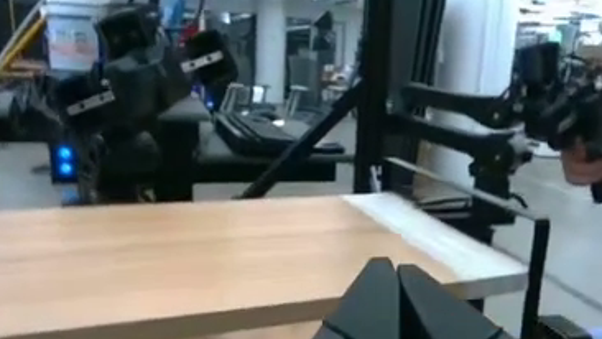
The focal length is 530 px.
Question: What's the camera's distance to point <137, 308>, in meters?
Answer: 0.262 m

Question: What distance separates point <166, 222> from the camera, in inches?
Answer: 15.1 in

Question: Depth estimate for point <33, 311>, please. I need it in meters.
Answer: 0.256 m

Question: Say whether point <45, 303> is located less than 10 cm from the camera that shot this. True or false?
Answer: False

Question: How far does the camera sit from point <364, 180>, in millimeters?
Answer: 847 mm

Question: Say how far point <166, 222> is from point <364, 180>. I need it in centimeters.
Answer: 50.5 cm

